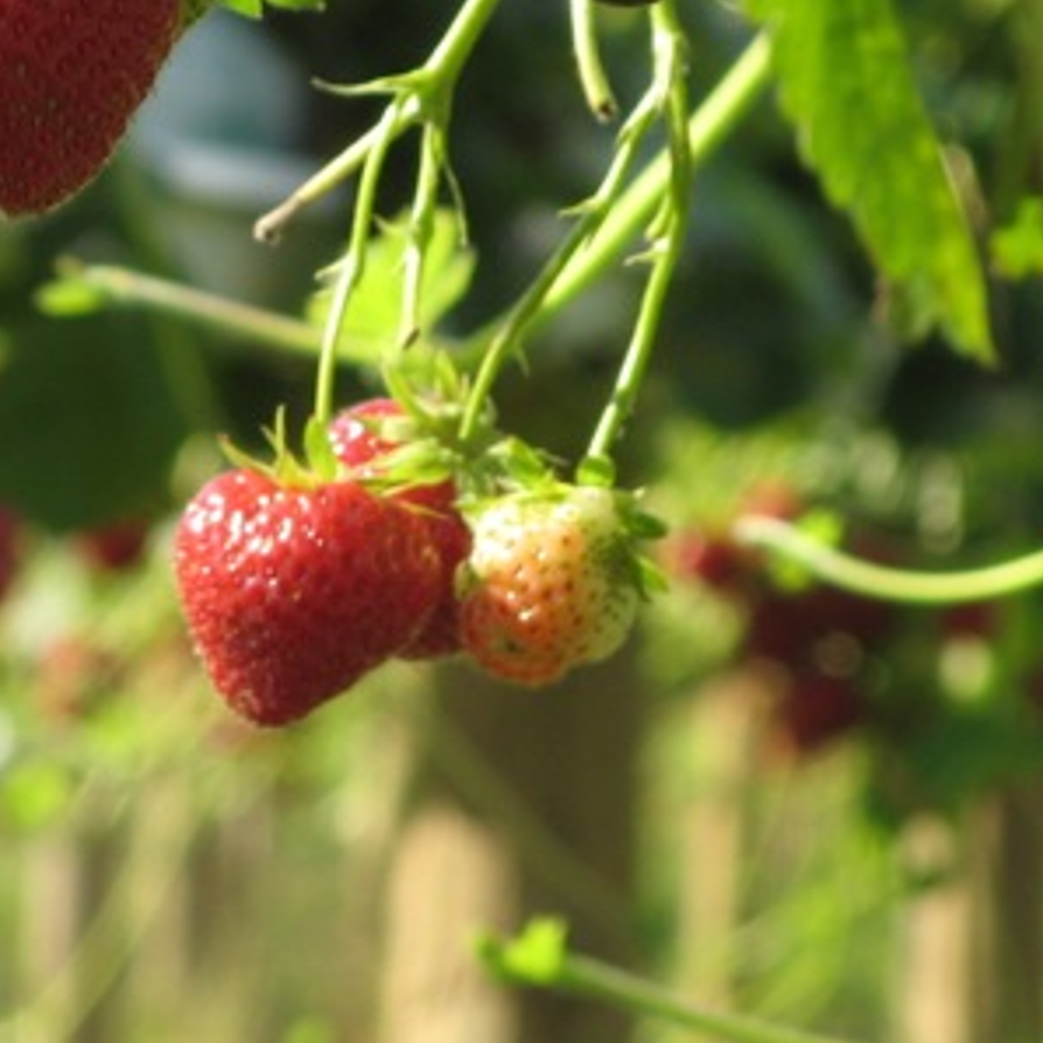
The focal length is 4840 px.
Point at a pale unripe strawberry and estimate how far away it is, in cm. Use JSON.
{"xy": [547, 582], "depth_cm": 58.4}
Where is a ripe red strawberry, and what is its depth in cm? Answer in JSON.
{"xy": [29, 26], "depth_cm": 50.7}
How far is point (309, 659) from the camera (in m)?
0.585
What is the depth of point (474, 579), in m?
0.596
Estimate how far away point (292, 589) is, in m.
0.591
